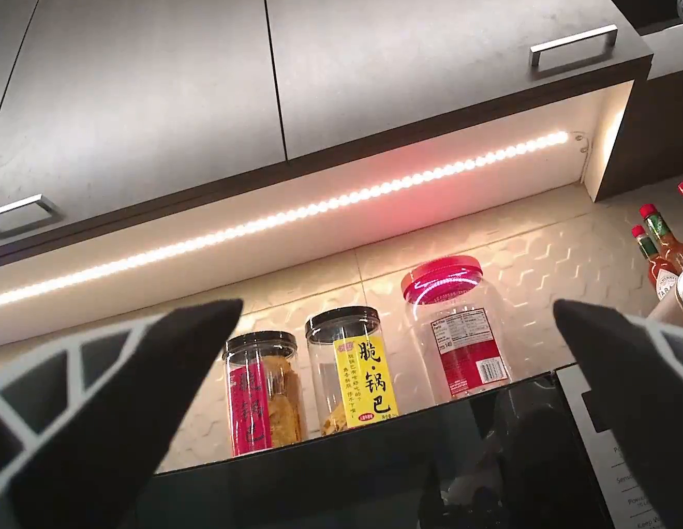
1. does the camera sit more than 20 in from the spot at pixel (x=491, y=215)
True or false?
true
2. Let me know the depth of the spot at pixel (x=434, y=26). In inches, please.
The spot at pixel (x=434, y=26) sits about 23.9 in away.
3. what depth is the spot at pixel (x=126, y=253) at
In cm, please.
Close to 71.5 cm.
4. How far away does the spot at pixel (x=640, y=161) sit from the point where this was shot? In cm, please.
Somewhere near 72.0 cm.
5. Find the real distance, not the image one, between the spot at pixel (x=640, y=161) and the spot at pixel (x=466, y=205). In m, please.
Close to 0.285 m.
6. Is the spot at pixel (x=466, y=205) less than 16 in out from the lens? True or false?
false
